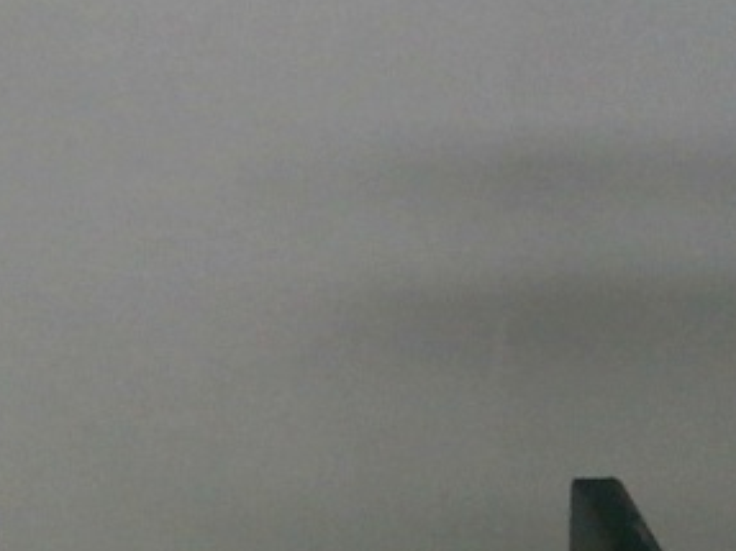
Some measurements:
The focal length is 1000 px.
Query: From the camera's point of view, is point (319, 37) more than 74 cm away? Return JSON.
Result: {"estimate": false}
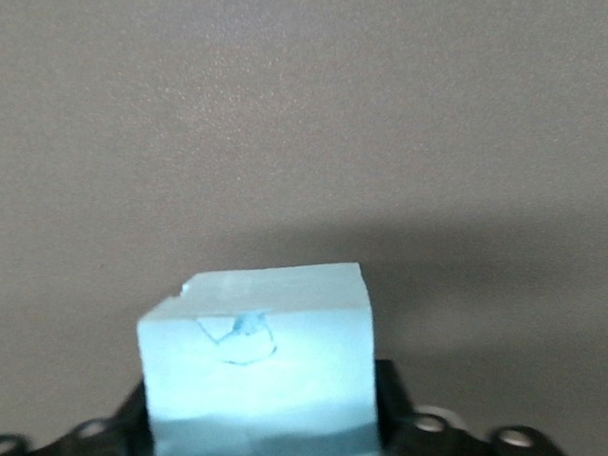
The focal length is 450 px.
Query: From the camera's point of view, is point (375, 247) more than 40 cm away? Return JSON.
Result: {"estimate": false}
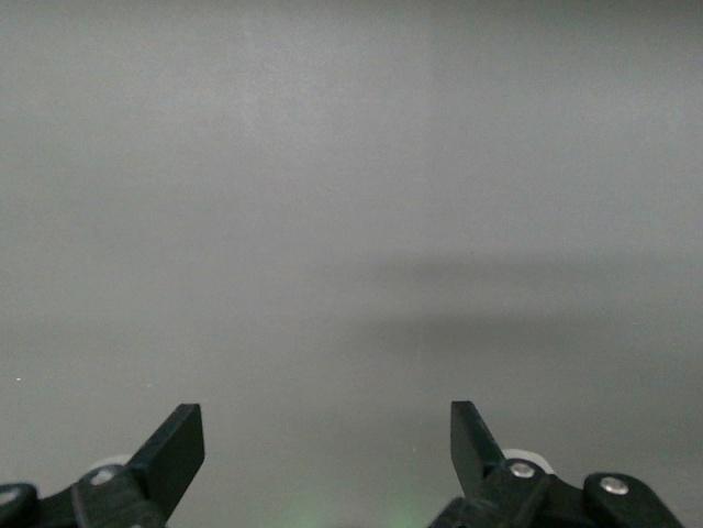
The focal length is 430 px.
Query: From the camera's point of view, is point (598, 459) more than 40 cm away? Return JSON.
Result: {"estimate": true}
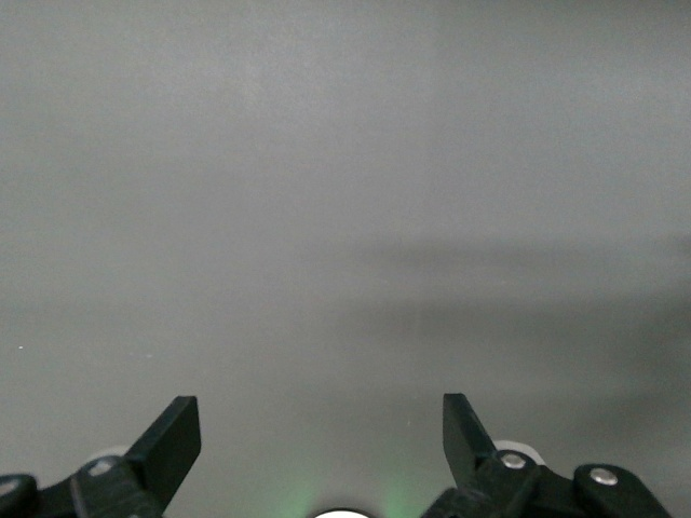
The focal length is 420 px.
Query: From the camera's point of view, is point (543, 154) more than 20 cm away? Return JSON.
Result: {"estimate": true}
